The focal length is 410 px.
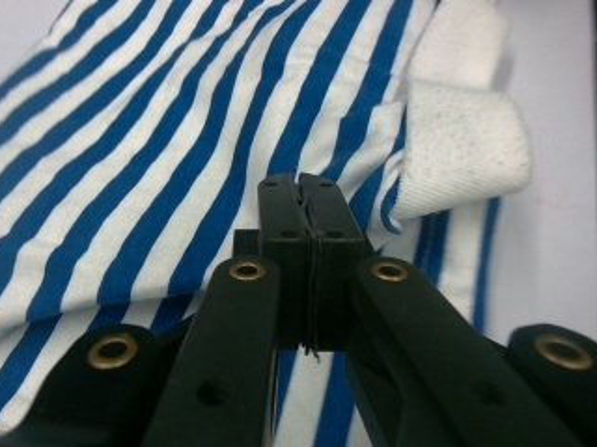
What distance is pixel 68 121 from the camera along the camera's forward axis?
0.170 metres

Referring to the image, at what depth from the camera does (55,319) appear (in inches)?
4.92

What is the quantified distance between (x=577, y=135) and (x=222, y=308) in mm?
160

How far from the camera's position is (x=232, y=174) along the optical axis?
15.2 cm

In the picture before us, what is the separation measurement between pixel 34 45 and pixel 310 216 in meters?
0.193

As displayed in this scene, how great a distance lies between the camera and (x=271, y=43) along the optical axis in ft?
0.599

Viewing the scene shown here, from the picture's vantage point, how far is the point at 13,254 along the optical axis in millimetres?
136

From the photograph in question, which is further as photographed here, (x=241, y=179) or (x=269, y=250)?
(x=241, y=179)

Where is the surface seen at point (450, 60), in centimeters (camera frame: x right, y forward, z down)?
(6.2, 17.2, -6.8)

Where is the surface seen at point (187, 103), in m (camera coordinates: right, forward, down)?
(-0.049, 0.175, -0.053)

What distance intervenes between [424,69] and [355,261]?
11.8 centimetres

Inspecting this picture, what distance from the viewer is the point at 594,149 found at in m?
0.158

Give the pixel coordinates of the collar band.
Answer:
(463, 140)

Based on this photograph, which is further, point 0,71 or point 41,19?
point 41,19

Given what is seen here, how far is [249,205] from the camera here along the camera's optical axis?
14.3 centimetres

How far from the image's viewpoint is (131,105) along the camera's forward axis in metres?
0.175

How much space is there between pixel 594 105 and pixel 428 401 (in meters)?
0.171

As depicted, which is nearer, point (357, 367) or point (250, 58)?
point (357, 367)
